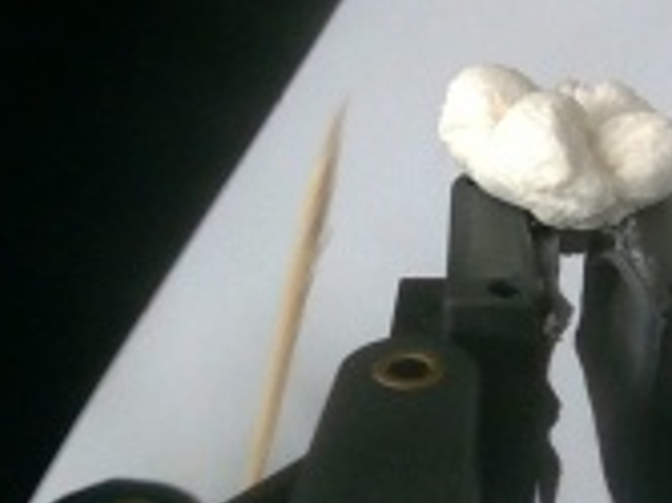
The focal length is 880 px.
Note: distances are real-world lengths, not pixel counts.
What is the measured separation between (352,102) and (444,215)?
0.367 feet

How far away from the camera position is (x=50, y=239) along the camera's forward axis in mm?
1032

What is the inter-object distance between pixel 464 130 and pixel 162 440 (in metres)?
0.32

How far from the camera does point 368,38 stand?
40.4cm

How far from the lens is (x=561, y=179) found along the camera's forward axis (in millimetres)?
90

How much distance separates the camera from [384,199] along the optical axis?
0.33 meters

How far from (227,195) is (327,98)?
0.08 metres

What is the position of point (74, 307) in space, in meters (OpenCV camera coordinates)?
(-0.294, 0.062, 1.068)

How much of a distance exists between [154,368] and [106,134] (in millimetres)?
625

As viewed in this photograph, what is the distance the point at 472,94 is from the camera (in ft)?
0.35

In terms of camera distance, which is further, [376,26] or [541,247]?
[376,26]

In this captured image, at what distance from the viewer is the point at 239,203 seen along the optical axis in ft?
1.44

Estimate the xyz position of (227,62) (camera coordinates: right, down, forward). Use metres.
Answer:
(-0.119, -0.215, 1.004)

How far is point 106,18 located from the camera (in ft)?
3.15

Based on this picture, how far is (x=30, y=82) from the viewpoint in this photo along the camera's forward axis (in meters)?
0.97

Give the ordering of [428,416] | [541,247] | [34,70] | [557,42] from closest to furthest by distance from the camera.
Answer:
[428,416]
[541,247]
[557,42]
[34,70]

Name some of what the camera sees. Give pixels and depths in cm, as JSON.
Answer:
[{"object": "small white marshmallow", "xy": [565, 146], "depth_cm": 9.1}, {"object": "skewer", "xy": [295, 291], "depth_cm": 35.6}]

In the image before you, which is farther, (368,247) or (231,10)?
(231,10)
